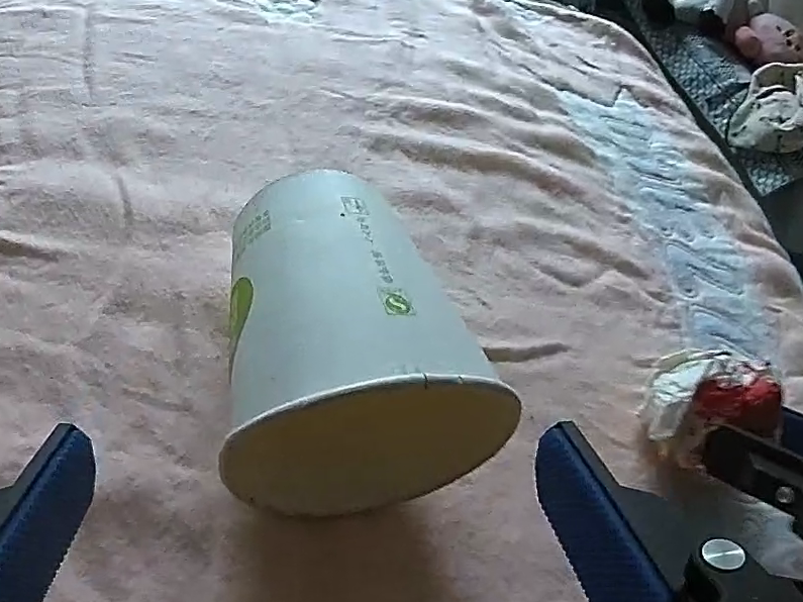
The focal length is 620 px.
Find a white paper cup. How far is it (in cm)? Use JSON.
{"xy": [365, 394], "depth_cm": 12.3}
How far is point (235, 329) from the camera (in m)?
0.157
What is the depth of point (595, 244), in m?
0.274
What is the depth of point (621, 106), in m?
0.395
